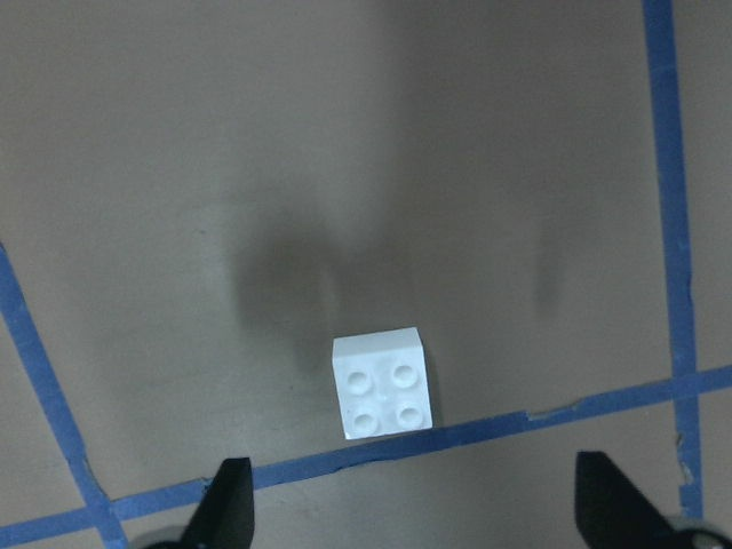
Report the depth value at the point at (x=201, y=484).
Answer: Roughly 0.213 m.
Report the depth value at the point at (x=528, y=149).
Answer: Roughly 0.183 m.
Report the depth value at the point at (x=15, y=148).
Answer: Roughly 0.177 m.
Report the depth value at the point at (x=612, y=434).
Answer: Roughly 0.214 m.
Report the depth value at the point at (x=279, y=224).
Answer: Roughly 0.187 m.
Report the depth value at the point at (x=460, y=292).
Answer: Roughly 0.196 m.
